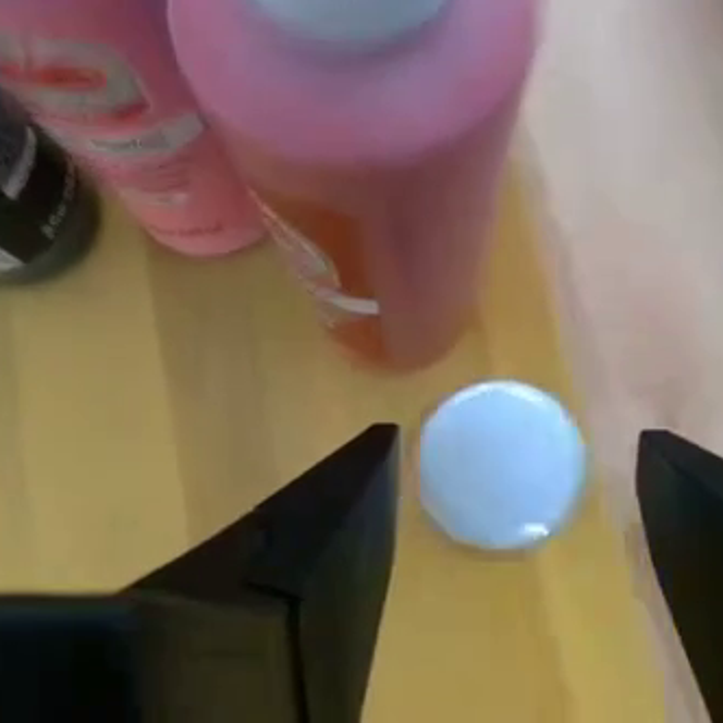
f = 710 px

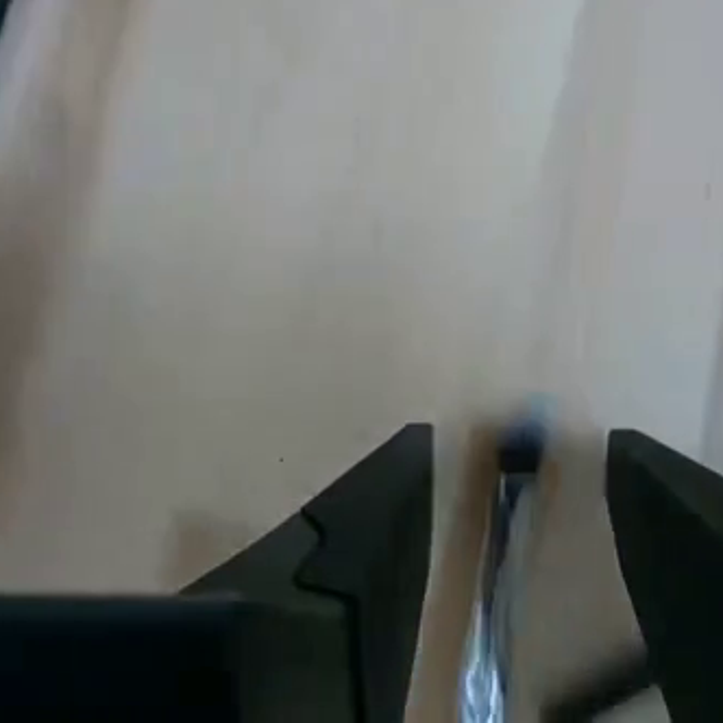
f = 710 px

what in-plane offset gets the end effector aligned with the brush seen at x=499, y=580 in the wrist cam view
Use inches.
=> Left 0.1 inches, down 0.8 inches
